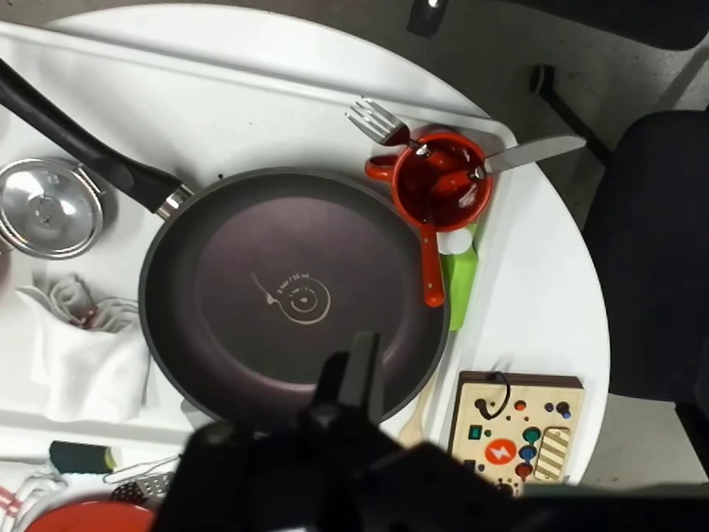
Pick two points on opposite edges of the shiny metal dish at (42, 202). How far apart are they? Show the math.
Real size: about 9.7 cm
Opposite edges: (45, 159), (45, 258)
Size in pixels = 258 - 159 = 99 px
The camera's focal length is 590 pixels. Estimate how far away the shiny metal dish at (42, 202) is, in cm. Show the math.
Depth = focal length * real size / size in pixels = 590 * 9.7 / 99 = 57.8 cm
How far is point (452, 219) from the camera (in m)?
0.536
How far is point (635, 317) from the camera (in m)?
0.971
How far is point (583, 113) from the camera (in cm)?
131.9
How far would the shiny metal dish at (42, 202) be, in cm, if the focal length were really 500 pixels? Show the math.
Depth = focal length * real size / size in pixels = 500 * 9.7 / 99 = 49.0 cm
